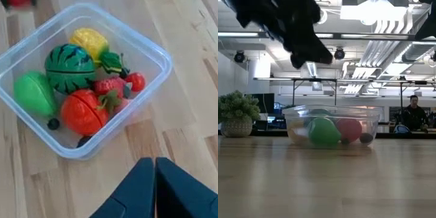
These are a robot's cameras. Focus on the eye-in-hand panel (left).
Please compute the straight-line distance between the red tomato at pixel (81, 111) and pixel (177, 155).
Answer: 12.4 centimetres
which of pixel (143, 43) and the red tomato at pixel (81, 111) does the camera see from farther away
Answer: pixel (143, 43)
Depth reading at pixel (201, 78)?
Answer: 41.9 centimetres
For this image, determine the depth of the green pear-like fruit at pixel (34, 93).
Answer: 38.2 centimetres
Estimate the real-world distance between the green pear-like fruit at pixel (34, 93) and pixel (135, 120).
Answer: 12.7 centimetres
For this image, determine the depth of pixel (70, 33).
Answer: 45.6 centimetres
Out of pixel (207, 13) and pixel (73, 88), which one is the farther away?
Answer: pixel (207, 13)
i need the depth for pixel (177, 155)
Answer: 37.0 centimetres
